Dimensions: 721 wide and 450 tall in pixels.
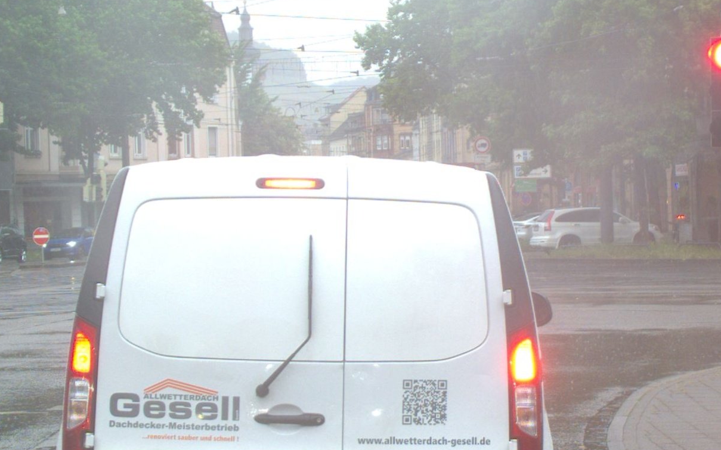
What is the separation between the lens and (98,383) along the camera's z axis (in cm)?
691

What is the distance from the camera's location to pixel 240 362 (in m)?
6.86

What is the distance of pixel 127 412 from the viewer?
6878 millimetres

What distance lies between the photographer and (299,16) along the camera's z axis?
6850 millimetres

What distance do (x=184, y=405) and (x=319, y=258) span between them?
0.67m

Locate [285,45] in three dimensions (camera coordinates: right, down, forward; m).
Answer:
(-0.25, -0.60, 6.91)

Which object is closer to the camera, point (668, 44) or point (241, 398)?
point (241, 398)

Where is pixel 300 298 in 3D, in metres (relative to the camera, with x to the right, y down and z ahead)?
(-0.20, 0.24, 6.84)

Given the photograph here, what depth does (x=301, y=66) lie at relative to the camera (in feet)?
22.3

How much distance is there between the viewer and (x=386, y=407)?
684 centimetres

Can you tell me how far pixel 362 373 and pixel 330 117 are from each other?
0.86m

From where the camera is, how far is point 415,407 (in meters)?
6.83

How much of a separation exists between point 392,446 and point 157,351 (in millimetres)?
854

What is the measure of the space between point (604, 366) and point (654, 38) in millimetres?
55585

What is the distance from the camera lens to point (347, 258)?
688 cm

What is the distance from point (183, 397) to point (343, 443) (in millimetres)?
561

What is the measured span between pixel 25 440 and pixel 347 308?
1170 mm

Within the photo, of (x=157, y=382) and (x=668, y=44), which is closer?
(x=157, y=382)

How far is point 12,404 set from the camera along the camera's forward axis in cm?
695

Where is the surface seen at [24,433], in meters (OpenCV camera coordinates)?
(-1.13, 0.70, 6.88)
